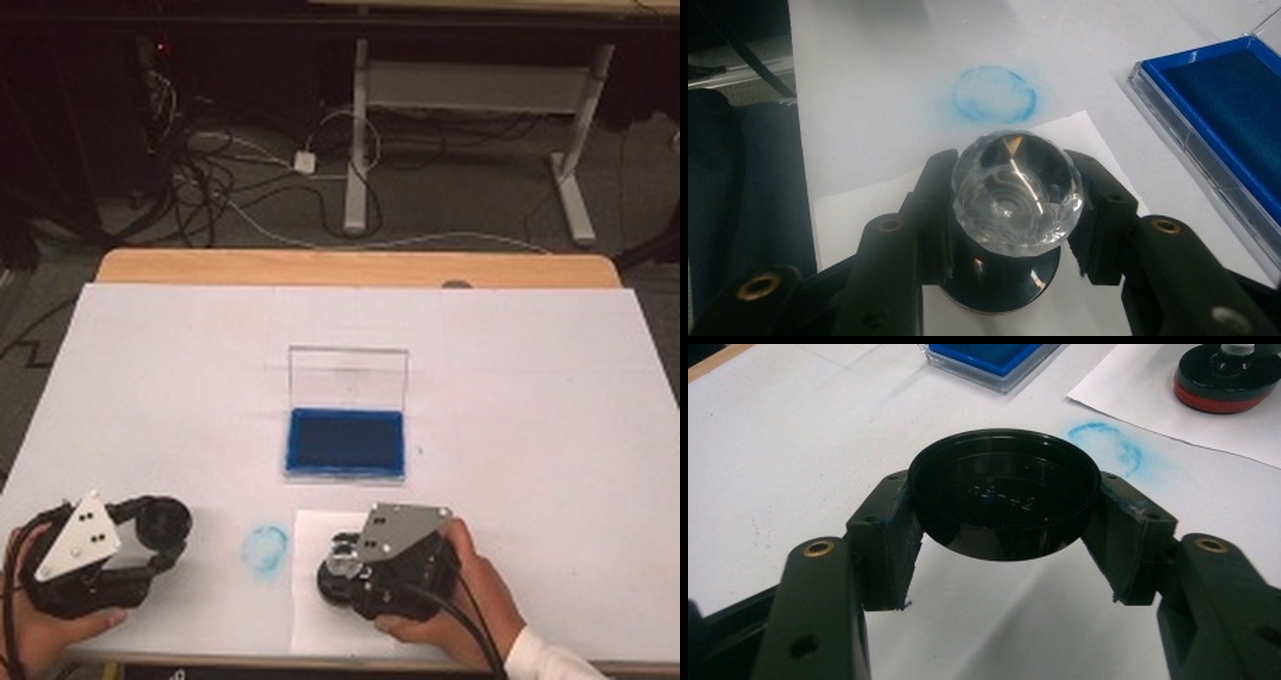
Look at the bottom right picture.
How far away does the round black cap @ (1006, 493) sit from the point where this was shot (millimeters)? 95
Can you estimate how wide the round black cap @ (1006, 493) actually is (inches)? 1.9
